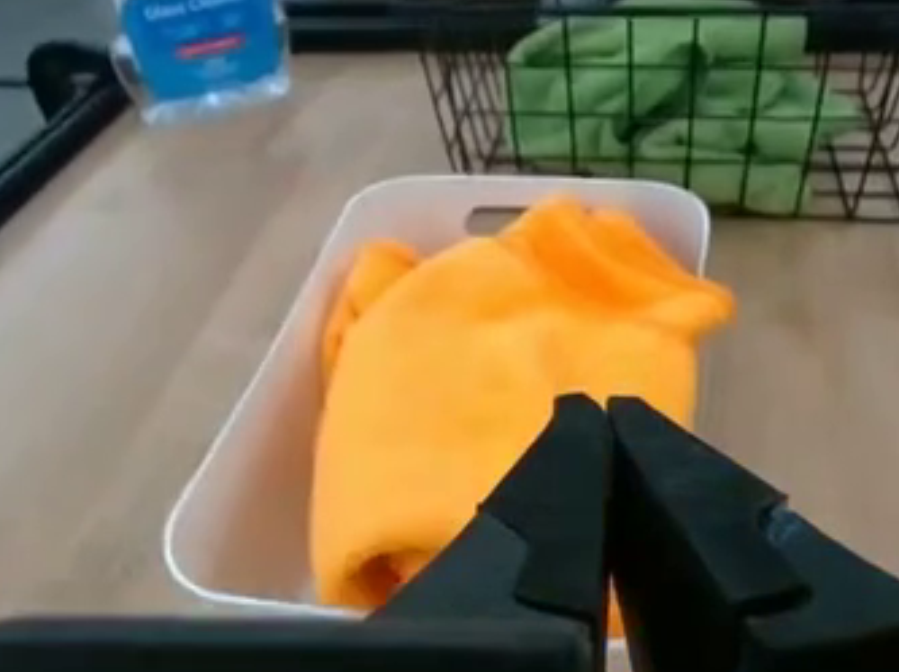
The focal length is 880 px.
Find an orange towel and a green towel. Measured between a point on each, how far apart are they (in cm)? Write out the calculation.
Orange towel: pixel (554, 309), depth ~ 29.5 cm
Green towel: pixel (681, 87), depth ~ 43.7 cm
Difference in the image plane ~ 12.9 cm
Depth difference = 43.7 - 29.5 = 14.2 cm
Straight-line distance = sqrt(difference in the image plane**2 + depth difference**2) = sqrt(12.9**2 + 14.2**2) = 19.2 cm
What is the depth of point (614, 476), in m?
0.088
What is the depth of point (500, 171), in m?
0.515
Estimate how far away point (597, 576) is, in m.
0.065
